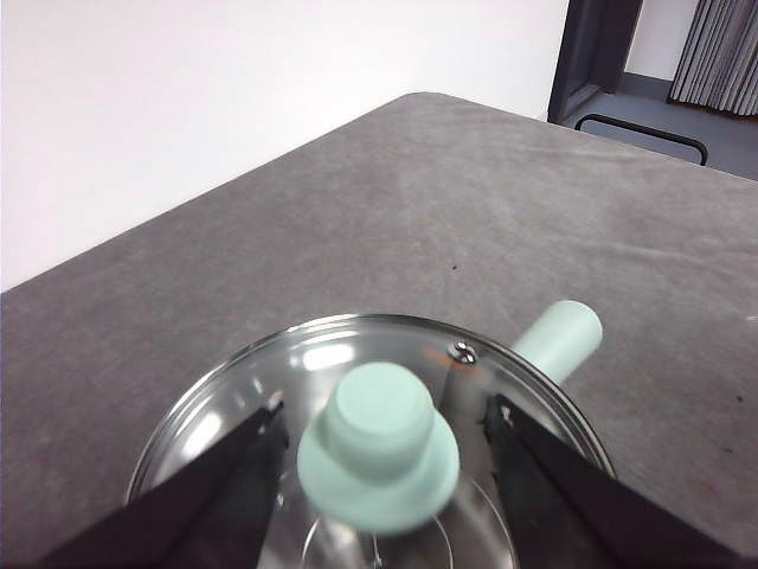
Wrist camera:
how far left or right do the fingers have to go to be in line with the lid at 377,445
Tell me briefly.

I'd say 0.004 metres left.

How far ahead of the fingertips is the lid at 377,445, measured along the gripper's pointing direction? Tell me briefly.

Estimated 0.019 metres.

